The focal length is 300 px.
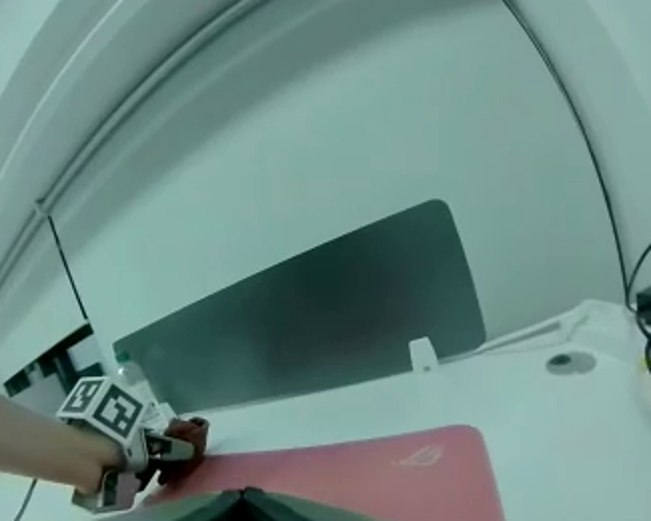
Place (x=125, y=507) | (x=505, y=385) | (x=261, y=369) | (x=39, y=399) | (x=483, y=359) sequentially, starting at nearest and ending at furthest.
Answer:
(x=125, y=507)
(x=505, y=385)
(x=483, y=359)
(x=261, y=369)
(x=39, y=399)

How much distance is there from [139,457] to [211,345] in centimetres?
31.6

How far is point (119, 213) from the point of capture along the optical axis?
947 mm

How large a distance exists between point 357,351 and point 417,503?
303 millimetres

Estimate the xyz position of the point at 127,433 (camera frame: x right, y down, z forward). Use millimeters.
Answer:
(-225, 195, 260)

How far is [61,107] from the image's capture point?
762 millimetres

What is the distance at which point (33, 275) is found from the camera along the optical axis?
1123mm

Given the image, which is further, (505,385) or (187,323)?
(187,323)

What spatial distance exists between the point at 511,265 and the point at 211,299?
67.3 centimetres

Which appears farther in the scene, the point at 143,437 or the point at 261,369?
the point at 261,369

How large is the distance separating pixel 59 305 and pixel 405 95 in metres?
1.599

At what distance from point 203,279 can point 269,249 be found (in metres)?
0.242

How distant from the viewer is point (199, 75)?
2.752 ft

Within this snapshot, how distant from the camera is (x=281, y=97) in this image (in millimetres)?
793

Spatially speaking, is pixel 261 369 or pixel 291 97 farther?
pixel 291 97

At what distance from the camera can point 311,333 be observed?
52.3 centimetres

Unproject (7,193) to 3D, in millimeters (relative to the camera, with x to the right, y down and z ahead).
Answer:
(-1309, -388, 880)

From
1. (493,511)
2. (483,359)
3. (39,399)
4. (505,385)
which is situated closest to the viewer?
(493,511)

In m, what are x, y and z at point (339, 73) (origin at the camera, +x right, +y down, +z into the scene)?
(0.052, -0.472, 0.758)

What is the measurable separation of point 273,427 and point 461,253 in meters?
0.406

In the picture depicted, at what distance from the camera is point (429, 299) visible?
47.9 centimetres

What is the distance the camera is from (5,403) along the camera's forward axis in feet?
0.537

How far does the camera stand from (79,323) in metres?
1.061
